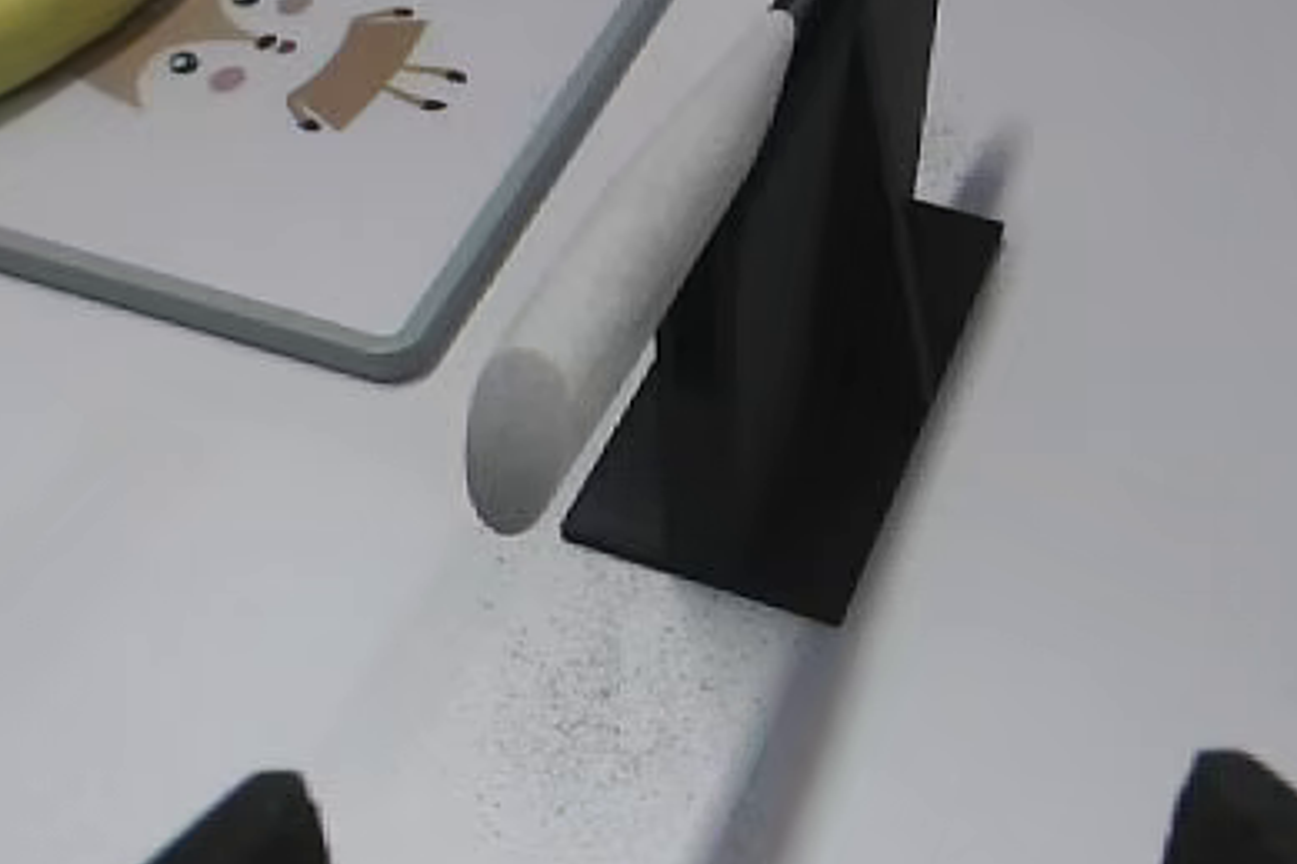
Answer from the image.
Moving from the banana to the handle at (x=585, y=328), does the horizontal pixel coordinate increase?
yes

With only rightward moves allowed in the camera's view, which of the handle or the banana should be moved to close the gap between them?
the banana

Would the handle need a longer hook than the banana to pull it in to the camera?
no

